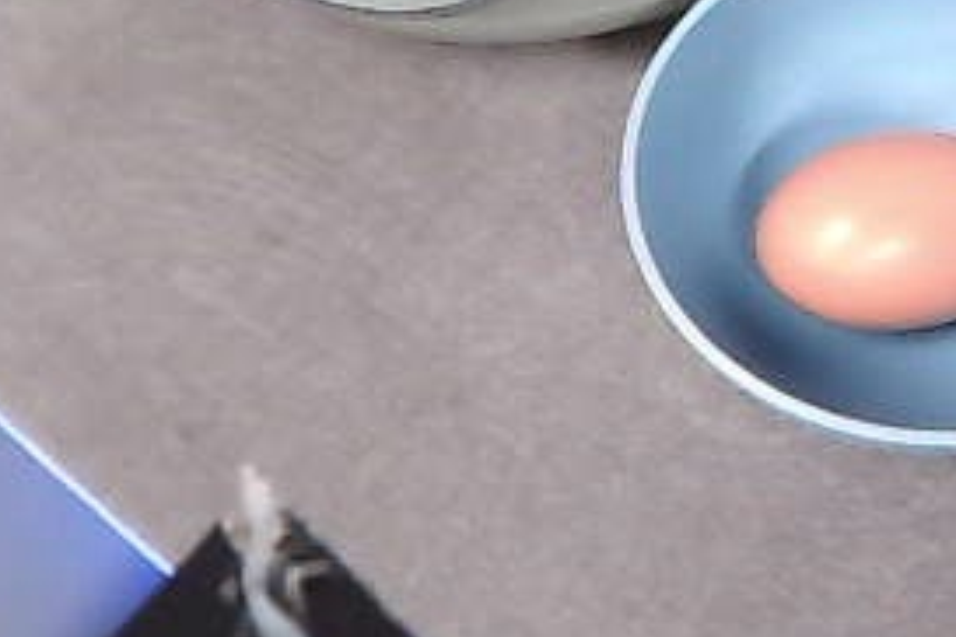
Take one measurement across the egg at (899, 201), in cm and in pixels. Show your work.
True size ≈ 4.4 cm
Opposite edges: (899, 131), (899, 330)
Apparent size = 330 − 131 = 199 px
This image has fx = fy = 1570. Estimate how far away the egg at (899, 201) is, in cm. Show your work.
Depth = focal length × true size / apparent size = 1570 × 4.4 / 199 = 34.7 cm
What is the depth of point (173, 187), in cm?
44.2
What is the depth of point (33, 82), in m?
0.472
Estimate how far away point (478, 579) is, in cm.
37.2
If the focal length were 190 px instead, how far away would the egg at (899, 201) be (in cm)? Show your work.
Depth = focal length × true size / apparent size = 190 × 4.4 / 199 = 4.2 cm
